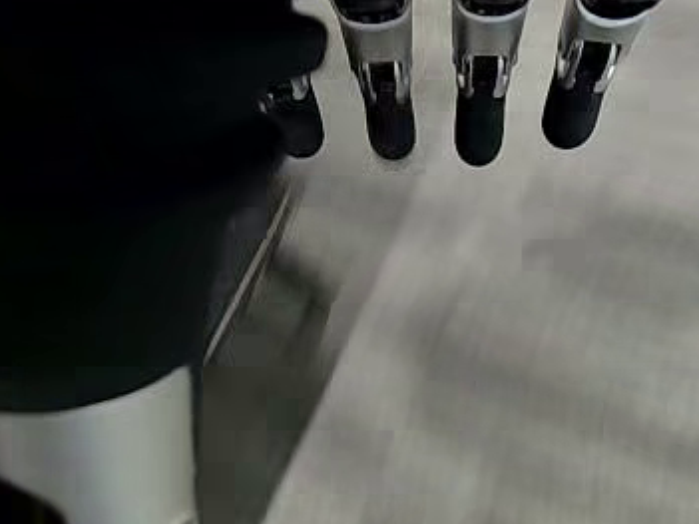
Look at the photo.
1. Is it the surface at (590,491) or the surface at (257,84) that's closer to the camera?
The surface at (257,84)
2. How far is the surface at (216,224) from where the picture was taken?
About 6.8 cm
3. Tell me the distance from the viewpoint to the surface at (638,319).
About 58.1 cm
